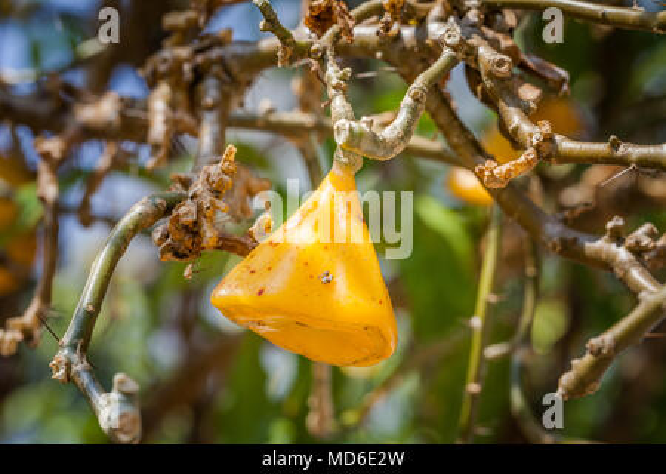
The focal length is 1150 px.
Q1. Which is the far one, the hanging yellow fruit located at x=315, y=283 or the thin twig located at x=478, y=328? Use a full sentence.
A1. Given the hanging yellow fruit located at x=315, y=283 and the thin twig located at x=478, y=328, the farther one from the lens is the thin twig.

Q2. For a two-finger grasp, how wide is the hanging yellow fruit located at x=315, y=283? Use centimeters. Use a full sentence.
A2. Edge to edge, the hanging yellow fruit located at x=315, y=283 spans 4.2 centimetres.

